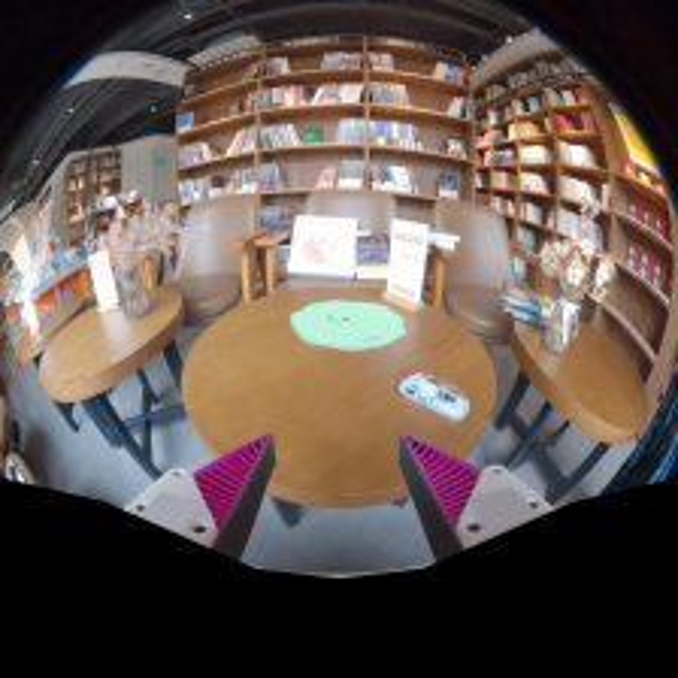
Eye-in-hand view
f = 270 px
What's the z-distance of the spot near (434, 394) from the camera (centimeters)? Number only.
37.6
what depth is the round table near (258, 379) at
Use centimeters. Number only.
42.0
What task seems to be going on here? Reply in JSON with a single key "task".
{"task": "The gripper seems to be approaching a round wooden table, perhaps to handle one of the items on it, but the exact task is unclear"}
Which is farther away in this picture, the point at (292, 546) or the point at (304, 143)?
point at (304, 143)
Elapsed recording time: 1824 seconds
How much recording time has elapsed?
1824 seconds
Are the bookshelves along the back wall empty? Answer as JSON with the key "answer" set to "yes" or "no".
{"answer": "no"}
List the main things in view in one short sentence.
There are wooden tables, brown chairs, full bookshelves, dried flowers in vases, standing signs, a green mat, a pale patterned item and two gripper fingers.
